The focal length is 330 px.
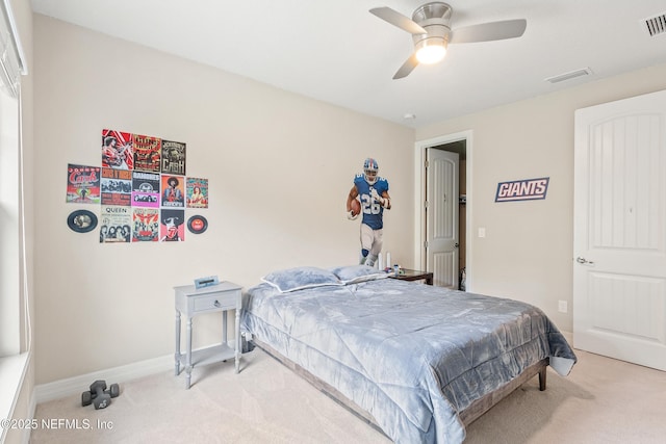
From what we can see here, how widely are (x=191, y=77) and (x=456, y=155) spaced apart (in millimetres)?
4021

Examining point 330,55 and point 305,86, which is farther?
point 305,86

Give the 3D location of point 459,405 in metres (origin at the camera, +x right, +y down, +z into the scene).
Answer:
(0.61, 0.89, 1.61)

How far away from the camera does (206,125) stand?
2914 mm

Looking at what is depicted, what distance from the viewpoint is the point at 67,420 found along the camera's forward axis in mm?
1985

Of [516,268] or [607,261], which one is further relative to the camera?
[516,268]

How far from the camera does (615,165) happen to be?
3.01 m

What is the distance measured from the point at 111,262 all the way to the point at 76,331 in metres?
0.51

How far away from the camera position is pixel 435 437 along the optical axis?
147cm

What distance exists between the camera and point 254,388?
93.5 inches

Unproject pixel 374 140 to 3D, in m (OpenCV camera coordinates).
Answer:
(0.53, -1.05, 4.30)

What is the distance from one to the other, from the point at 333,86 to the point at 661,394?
3.63m

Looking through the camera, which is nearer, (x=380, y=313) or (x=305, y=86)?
(x=380, y=313)

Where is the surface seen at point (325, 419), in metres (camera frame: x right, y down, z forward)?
(-0.05, 1.20, 2.01)

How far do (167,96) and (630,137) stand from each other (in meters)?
4.00

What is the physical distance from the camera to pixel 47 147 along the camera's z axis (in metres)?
2.25

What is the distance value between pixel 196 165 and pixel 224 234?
25.4 inches

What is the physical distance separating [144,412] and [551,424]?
8.15 ft

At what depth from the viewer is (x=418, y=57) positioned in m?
2.19

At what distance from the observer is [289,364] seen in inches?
95.8

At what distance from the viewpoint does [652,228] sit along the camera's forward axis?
2816 millimetres

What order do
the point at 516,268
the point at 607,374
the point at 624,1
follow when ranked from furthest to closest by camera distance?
the point at 516,268, the point at 607,374, the point at 624,1

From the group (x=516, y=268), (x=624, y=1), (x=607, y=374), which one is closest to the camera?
(x=624, y=1)
